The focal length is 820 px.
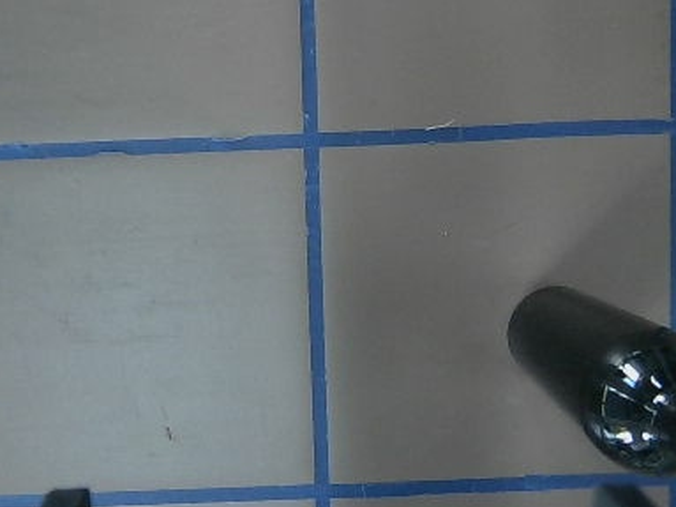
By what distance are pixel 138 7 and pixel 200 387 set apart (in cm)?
25.7

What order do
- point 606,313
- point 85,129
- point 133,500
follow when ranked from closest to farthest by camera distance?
point 606,313, point 85,129, point 133,500

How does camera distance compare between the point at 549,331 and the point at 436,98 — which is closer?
the point at 549,331

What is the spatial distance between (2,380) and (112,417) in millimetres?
78

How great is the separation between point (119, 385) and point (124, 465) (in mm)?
55

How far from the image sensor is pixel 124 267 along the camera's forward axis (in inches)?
21.28

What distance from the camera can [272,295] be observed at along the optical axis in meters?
0.550

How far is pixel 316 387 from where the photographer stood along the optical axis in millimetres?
560

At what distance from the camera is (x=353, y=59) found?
533 millimetres

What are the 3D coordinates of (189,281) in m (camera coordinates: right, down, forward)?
(-0.100, 0.019, 0.545)

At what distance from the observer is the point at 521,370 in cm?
56.7

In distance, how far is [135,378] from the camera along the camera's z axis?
0.551 m

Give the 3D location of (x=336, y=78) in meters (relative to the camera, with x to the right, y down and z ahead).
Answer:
(-0.001, -0.115, 0.534)

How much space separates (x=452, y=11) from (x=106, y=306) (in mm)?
302

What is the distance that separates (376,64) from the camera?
0.534 m

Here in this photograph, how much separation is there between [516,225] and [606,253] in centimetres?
6.3

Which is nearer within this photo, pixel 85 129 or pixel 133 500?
pixel 85 129

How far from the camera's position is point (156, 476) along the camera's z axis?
0.560 m

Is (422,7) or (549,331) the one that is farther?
(422,7)

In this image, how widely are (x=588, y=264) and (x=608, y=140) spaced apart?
0.272 ft

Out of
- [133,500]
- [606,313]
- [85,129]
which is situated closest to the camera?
[606,313]

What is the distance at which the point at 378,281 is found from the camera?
0.553 meters

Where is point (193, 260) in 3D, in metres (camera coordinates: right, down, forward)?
(-0.097, 0.005, 0.543)
